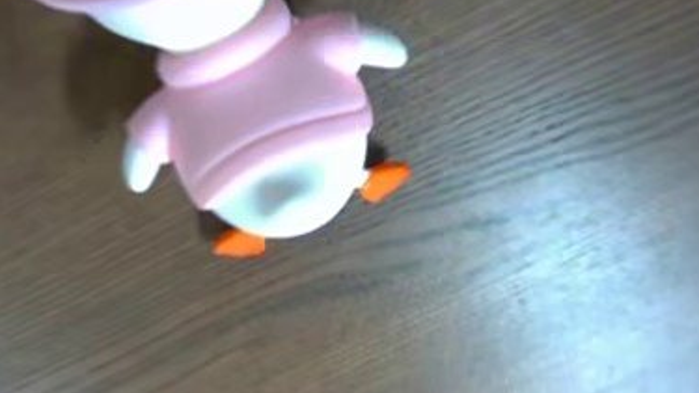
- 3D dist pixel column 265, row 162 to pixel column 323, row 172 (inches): 0.6
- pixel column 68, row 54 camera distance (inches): 6.6
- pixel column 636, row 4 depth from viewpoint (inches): 7.9
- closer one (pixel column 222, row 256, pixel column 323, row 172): pixel column 323, row 172
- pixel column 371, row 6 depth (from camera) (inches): 7.2
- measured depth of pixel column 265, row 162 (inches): 5.6
